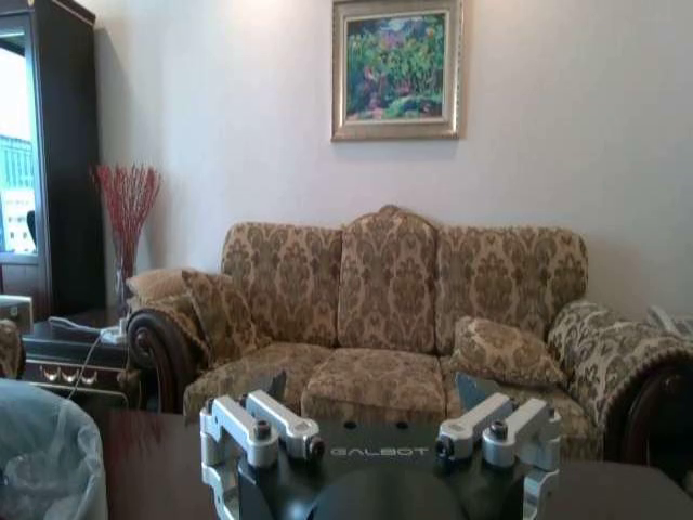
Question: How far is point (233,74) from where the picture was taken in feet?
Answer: 7.7 feet

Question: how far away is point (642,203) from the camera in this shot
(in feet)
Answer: 6.3 feet

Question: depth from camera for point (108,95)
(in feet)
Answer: 8.4 feet

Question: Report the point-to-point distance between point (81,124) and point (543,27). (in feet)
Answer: 9.8 feet

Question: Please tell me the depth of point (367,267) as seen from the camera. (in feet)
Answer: 6.4 feet

